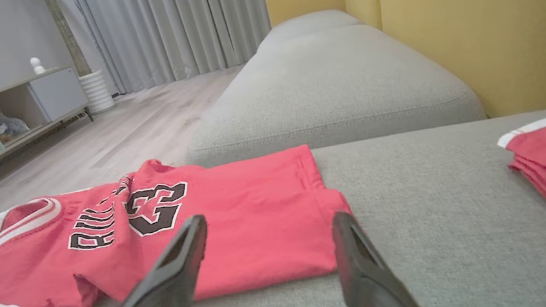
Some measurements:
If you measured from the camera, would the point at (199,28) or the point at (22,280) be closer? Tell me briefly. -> Closer: the point at (22,280)
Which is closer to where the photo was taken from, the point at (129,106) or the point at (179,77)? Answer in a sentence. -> The point at (129,106) sits closer.
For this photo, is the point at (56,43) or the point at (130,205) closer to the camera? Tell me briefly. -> Looks like the point at (130,205).
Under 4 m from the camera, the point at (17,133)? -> yes
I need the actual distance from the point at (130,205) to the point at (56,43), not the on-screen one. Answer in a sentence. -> They're about 3.54 m apart.
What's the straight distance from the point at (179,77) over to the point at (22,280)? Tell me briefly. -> 3.78 m
